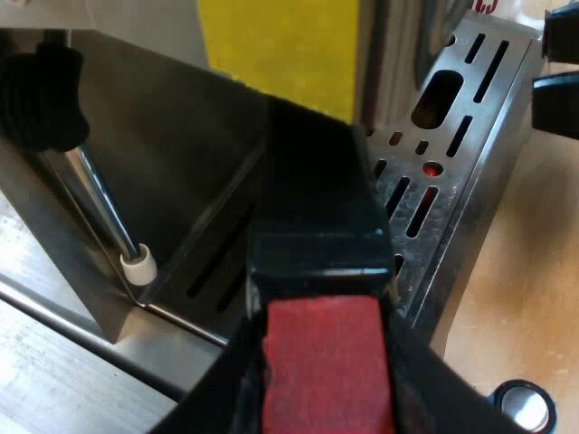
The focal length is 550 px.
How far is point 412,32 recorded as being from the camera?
0.219ft

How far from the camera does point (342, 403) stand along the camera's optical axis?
0.275 feet

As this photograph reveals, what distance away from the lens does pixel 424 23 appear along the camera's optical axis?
68mm

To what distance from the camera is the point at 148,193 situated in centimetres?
22.8

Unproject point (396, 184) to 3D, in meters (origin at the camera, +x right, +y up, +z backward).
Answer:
(0.054, 0.025, -0.297)

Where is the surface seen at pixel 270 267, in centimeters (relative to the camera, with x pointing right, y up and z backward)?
(-0.4, -0.6, -9.2)

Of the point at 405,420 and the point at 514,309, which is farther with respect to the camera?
the point at 514,309

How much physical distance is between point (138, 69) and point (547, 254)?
0.263 m

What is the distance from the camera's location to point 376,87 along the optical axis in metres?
0.069

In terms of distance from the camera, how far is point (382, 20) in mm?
62

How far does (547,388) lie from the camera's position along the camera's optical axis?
0.941ft

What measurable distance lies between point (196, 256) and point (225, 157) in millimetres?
53

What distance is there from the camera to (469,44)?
1.213 feet

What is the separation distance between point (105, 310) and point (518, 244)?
0.245 m

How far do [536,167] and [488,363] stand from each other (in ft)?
0.512

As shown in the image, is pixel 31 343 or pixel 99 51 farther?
pixel 31 343

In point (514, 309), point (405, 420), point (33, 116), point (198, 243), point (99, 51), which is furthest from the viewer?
point (514, 309)
